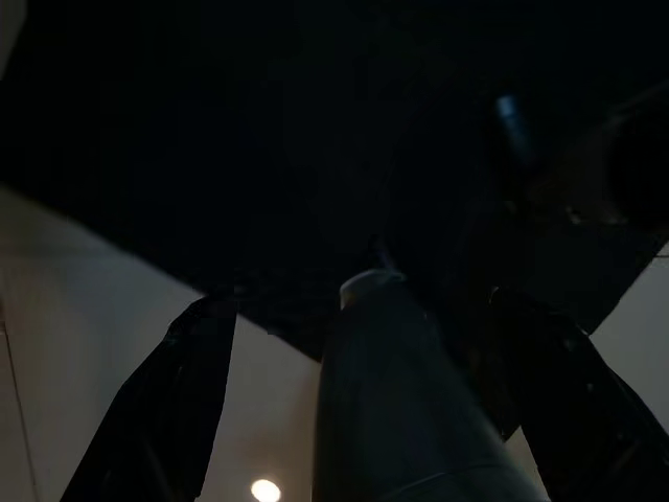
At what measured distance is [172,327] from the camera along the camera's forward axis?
0.084 m

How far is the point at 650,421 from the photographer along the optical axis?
0.066 meters

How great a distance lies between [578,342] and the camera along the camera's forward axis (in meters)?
0.079

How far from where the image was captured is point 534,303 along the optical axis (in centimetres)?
9.9

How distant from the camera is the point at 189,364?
0.078 metres

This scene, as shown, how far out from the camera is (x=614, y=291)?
2.011 feet

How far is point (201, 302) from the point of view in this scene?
3.71 inches

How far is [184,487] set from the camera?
0.083 metres
